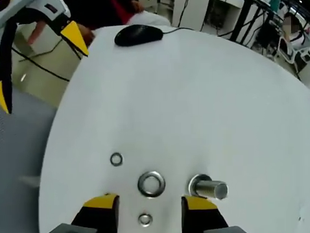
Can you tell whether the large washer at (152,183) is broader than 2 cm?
yes
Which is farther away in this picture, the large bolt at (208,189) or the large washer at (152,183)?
the large washer
